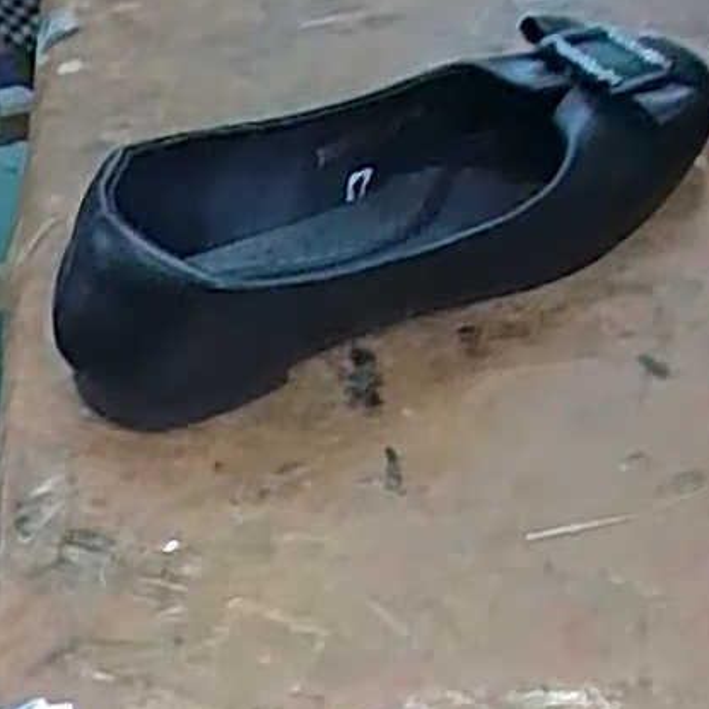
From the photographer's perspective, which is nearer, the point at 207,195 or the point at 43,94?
the point at 207,195

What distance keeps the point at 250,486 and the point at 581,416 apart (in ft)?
0.31

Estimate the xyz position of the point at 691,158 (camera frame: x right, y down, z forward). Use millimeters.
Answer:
(106, -62, 422)

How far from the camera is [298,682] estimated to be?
0.31 meters

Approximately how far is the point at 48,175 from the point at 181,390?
131 millimetres

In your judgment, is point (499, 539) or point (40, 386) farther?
point (40, 386)

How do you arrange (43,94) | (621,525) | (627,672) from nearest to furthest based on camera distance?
(627,672) → (621,525) → (43,94)

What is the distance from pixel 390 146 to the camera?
1.378 feet

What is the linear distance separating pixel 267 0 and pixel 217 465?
9.73 inches

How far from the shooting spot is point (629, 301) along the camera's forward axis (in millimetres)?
402

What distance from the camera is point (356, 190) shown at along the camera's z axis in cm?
41.7

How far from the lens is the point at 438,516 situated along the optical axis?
13.59 inches

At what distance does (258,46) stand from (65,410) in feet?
0.66

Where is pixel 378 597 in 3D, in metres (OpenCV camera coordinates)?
(0.006, 0.060, 0.324)

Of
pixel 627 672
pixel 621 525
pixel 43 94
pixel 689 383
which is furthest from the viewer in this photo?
pixel 43 94

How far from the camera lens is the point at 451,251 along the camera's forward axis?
371mm

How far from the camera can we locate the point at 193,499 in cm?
35.0

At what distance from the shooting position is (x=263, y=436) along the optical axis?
14.43 inches

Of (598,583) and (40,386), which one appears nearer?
(598,583)

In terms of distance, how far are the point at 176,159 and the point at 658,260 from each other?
0.15 m

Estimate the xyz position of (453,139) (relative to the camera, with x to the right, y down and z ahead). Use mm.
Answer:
(32, -69, 426)

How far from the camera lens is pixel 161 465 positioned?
0.36 meters

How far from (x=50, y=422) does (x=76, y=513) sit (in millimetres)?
38
